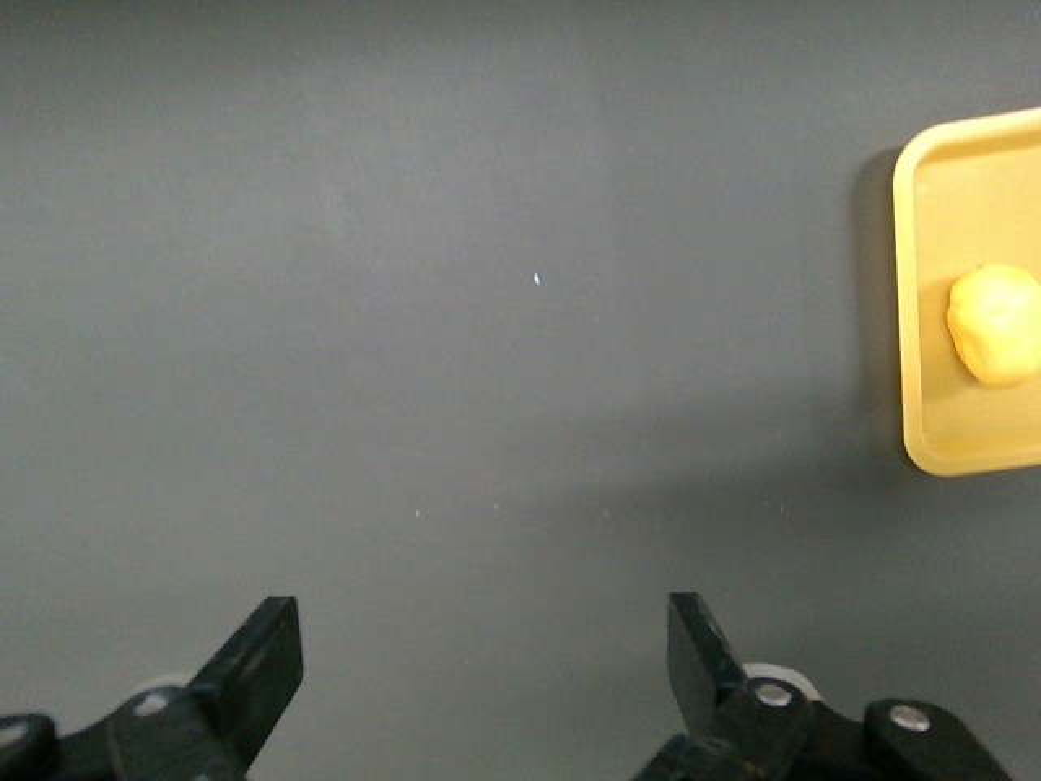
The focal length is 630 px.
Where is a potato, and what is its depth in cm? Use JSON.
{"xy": [996, 324], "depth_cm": 44.4}
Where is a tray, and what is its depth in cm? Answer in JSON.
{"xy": [937, 373], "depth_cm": 50.5}
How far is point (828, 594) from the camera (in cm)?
54.9
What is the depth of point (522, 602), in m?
0.56
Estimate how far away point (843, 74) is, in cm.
47.1
